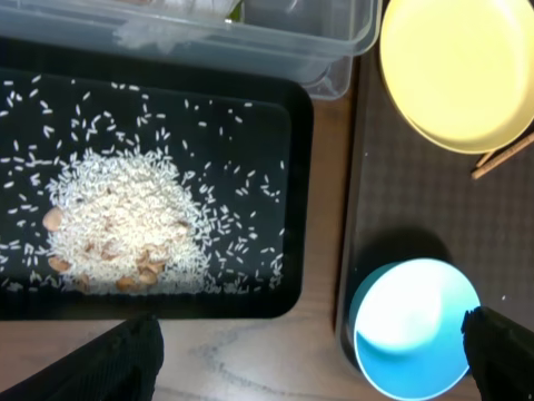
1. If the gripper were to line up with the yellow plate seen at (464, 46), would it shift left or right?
right
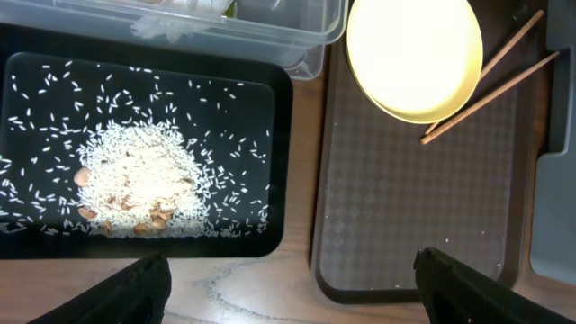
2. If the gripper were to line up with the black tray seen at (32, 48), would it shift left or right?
left
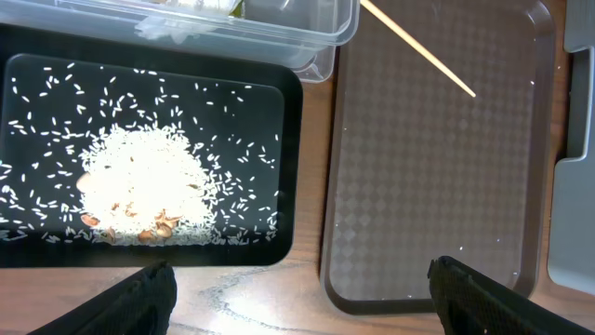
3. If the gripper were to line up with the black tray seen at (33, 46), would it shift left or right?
left
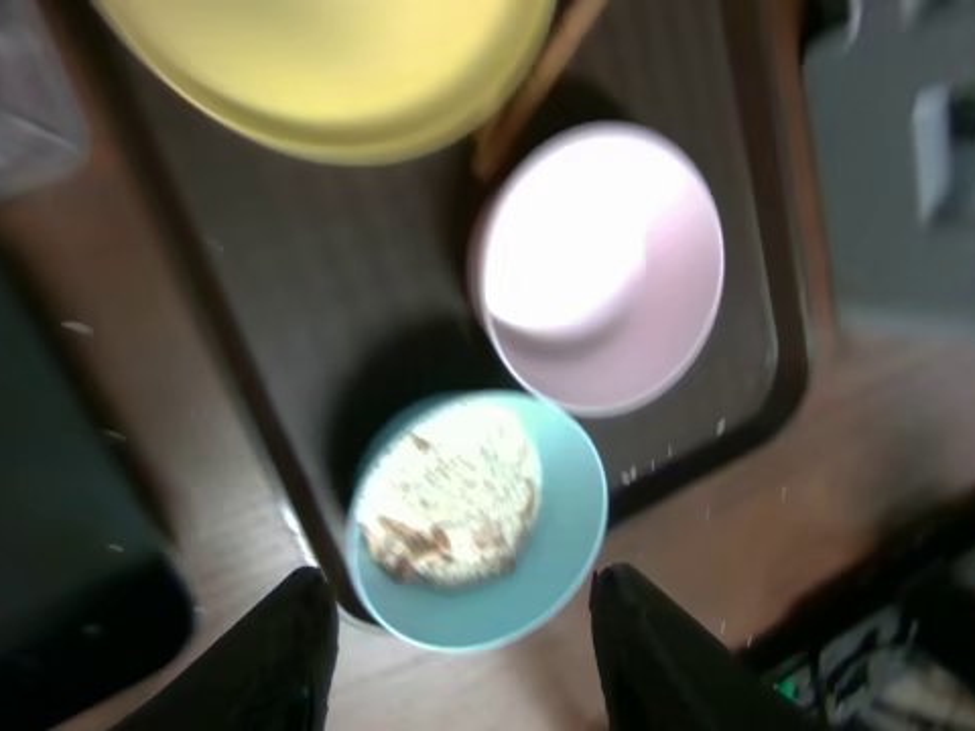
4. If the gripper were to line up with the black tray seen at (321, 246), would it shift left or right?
left
